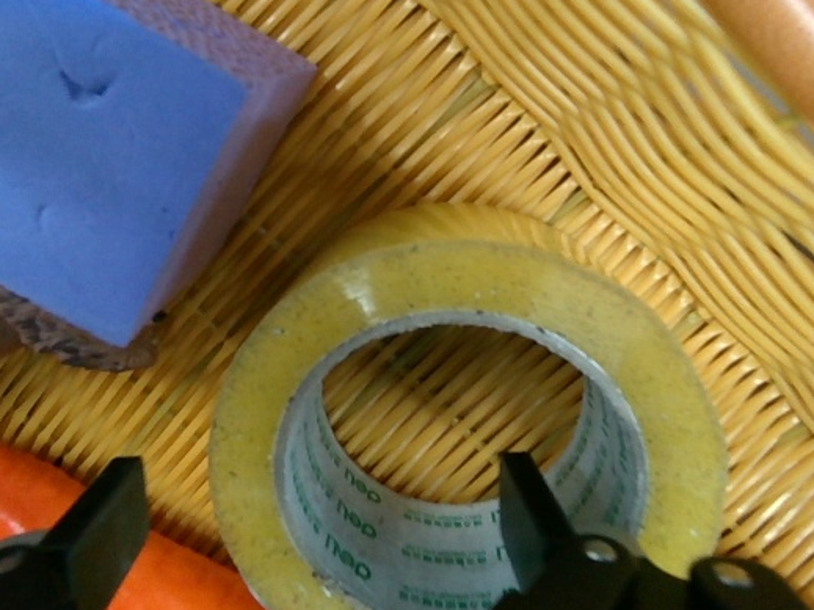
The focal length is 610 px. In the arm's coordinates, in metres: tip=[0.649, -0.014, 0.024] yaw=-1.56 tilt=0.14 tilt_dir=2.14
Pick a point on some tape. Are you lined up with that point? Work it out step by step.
Tape: at (323, 541)
Going straight down, the gripper lands at: (324, 463)
Offset right in the picture ≈ 0.003 m
Offset up in the picture ≈ -0.012 m
Picture right, in the arm's axes = (cos(yaw), sin(yaw)) = (cos(-1.56), sin(-1.56)) = (0.011, -1.000)
Picture up, in the arm's axes = (-sin(yaw), cos(yaw)) = (1.000, 0.011)
Move = offset right × picture right + offset up × picture up = 0.003 × (0.011, -1.000) + (-0.012) × (1.000, 0.011) = (-0.012, -0.003) m
Goal = tip + move = (0.649, -0.014) + (-0.012, -0.003) = (0.637, -0.017) m
Length of the move = √((-0.012)² + (-0.003)²) = 0.012 m
Lined up (within 0.02 m)? 0.012 < 0.02, so yes
